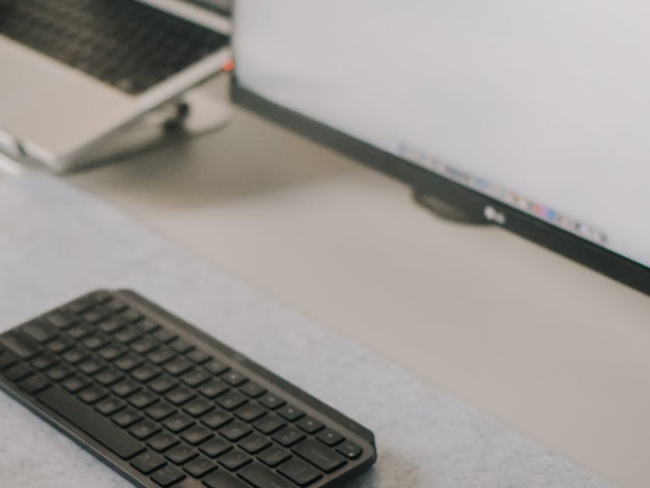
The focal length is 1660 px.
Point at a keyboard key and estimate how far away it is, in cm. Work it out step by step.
Pixel: (90, 423)
Edge pixels: (43, 391), (137, 452)
Size in the image = √((137 - 43)² + (452 - 391)²) = 112 px
Physical size ≈ 8.0 cm
Distance = focal length × physical size / size in the image = 1660 × 8.0 / 112 = 118.6 cm
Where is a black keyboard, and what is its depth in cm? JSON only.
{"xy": [169, 399], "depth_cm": 121.0}
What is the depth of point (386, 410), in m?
1.227
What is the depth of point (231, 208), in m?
1.477
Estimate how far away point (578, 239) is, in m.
1.285
